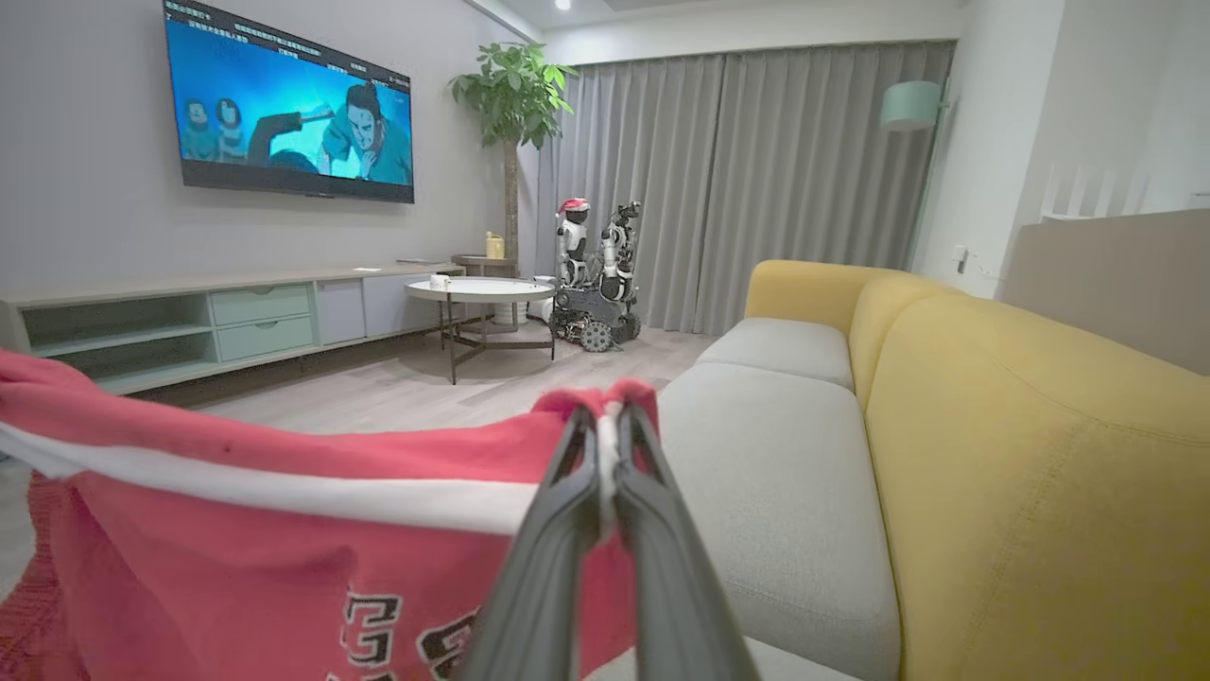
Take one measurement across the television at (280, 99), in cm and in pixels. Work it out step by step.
Physical span: about 114.9 cm
Edges: (172, 91), (410, 110)
Apparent span = sqrt((410 - 172)^2 + (110 - 91)^2) = 239 px
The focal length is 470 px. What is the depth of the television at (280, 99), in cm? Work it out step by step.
Distance = focal length * physical span / apparent span = 470 * 114.9 / 239 = 226.0 cm
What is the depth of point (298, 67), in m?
2.100
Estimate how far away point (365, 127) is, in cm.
245.6
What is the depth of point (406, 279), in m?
2.533
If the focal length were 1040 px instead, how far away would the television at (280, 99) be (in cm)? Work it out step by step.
Distance = focal length * physical span / apparent span = 1040 * 114.9 / 239 = 500.0 cm
